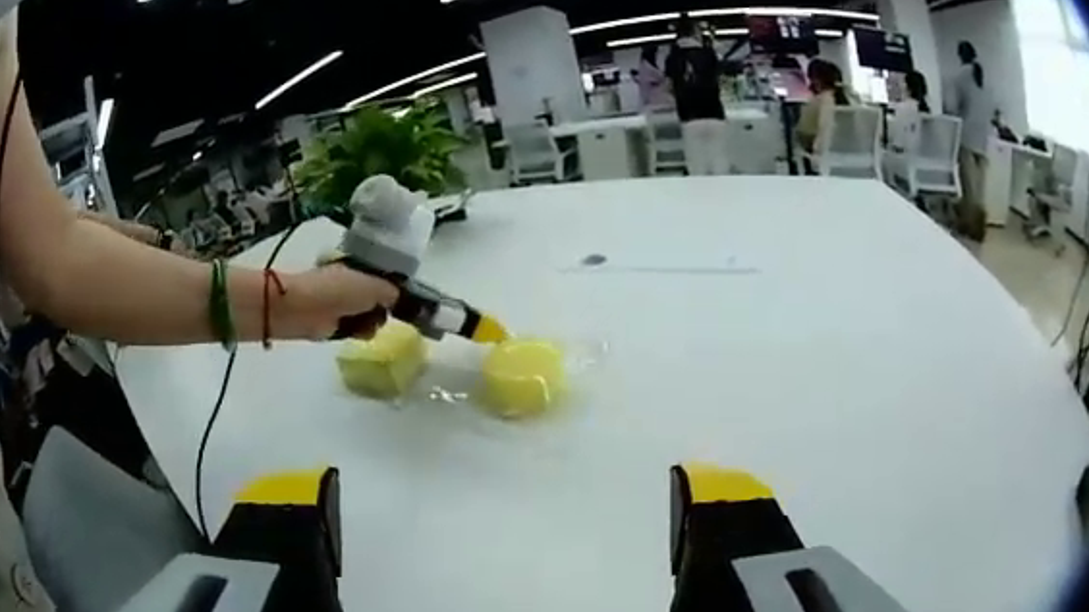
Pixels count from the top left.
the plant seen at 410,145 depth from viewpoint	78 cm
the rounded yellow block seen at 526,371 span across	7 cm
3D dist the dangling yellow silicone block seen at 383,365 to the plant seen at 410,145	53 cm
